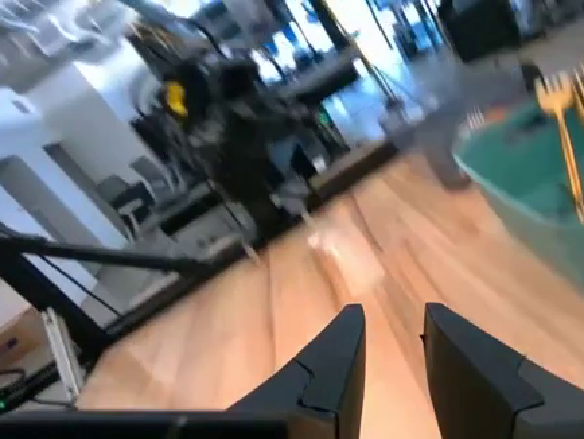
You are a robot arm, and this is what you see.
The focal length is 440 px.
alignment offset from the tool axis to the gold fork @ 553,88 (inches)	right by 6, up by 2
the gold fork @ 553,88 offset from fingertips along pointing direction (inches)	12
